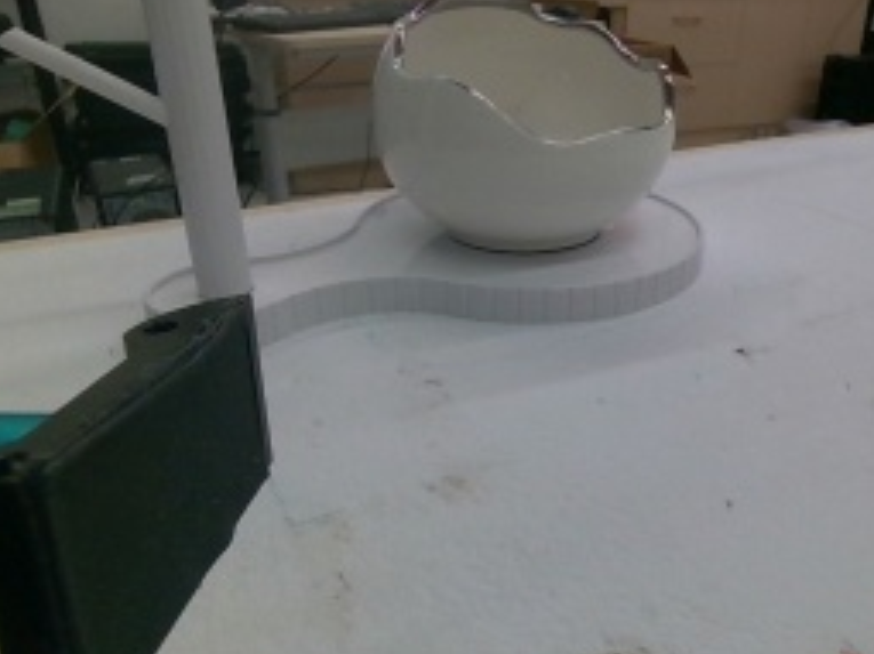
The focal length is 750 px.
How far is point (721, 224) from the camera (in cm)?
41.9
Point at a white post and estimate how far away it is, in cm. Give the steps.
Location: (190, 83)
Edge pixels: (160, 90), (217, 79)
Size in pixels = √((217 - 160)² + (90 - 79)²) = 58 px
Real size ≈ 1.9 cm
Distance = focal length · real size / size in pixels = 750 · 1.9 / 58 = 24.6 cm
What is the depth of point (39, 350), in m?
0.27
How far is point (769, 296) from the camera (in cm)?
32.9
